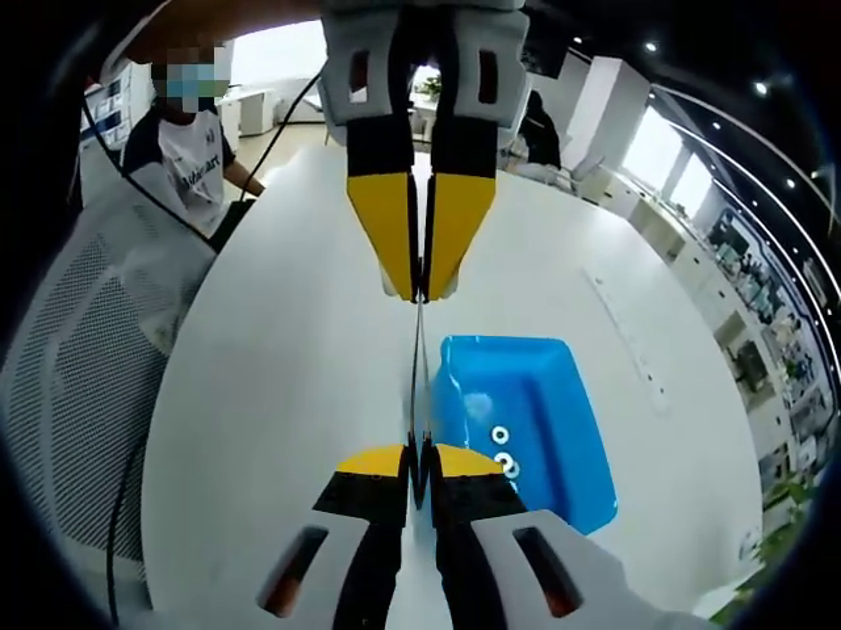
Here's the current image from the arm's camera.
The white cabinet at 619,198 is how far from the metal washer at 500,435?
Estimated: 3.455 m.
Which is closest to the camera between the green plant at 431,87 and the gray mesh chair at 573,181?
The gray mesh chair, I think.
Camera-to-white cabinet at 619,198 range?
Roughly 2.399 m from the viewpoint.
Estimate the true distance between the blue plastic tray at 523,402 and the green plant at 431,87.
Just about 3.380 m.
